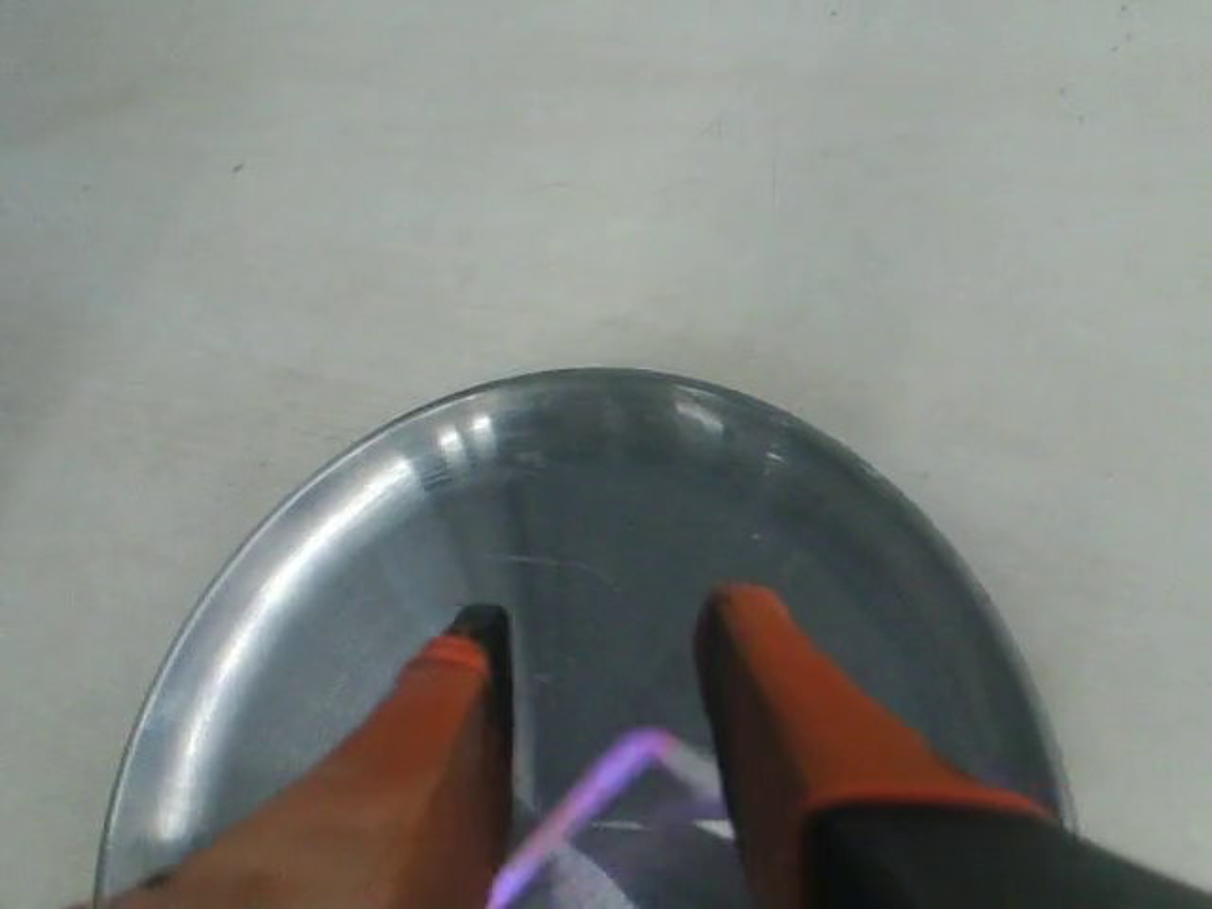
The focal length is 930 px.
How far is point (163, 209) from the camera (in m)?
0.416
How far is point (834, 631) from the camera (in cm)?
26.2
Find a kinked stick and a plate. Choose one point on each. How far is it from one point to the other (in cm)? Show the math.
Kinked stick: at (608, 784), depth ≈ 26.0 cm
Plate: at (283, 550), depth ≈ 29.8 cm
Offset across the image ≈ 11.9 cm
Depth offset = 29.8 - 26.0 = 3.8 cm
Straight-line distance = sqrt(offset across the image^2 + depth offset^2) = sqrt(11.9^2 + 3.8^2) = 12.5 cm
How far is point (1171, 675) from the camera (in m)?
0.240
